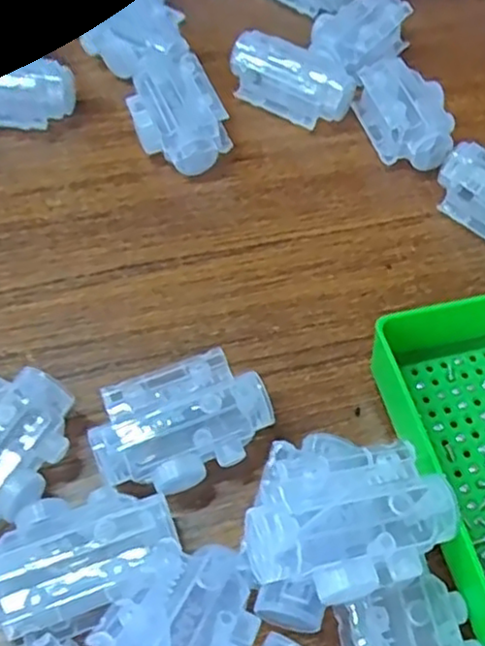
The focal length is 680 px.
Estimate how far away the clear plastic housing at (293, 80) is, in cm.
39.0
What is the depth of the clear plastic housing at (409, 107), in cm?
38.2
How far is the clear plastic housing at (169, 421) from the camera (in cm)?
27.2
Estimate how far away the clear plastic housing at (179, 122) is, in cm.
36.4
